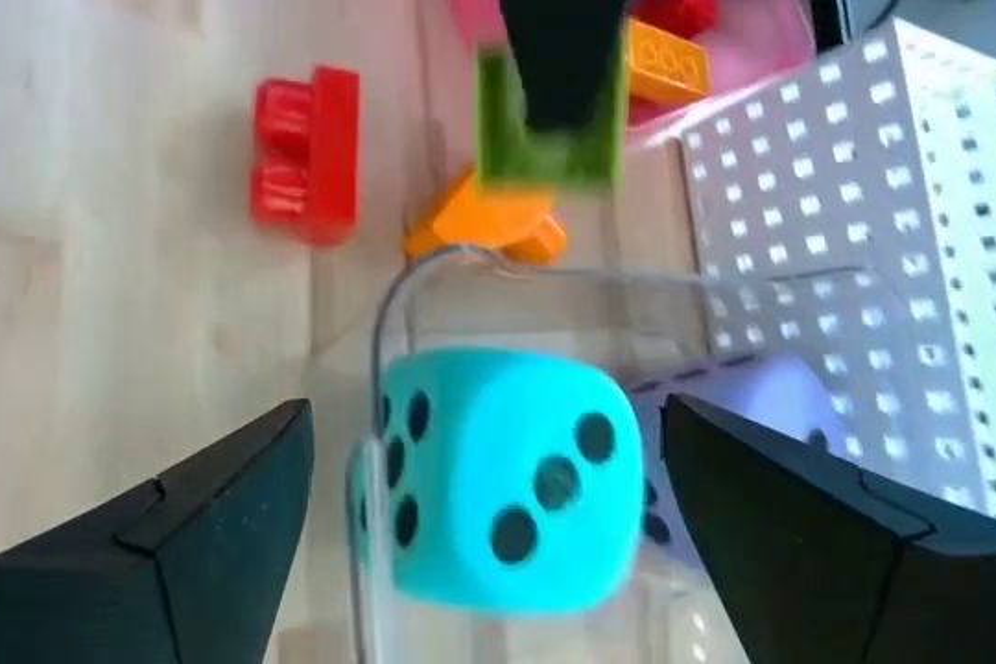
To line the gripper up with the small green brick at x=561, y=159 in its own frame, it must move 4.4 centimeters up.
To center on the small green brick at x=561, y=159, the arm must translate right.
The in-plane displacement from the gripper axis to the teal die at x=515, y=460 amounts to 1.0 centimeters right and 4.7 centimeters down.
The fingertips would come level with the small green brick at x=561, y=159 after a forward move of 4.5 centimeters.
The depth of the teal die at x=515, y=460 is 18.5 centimeters.
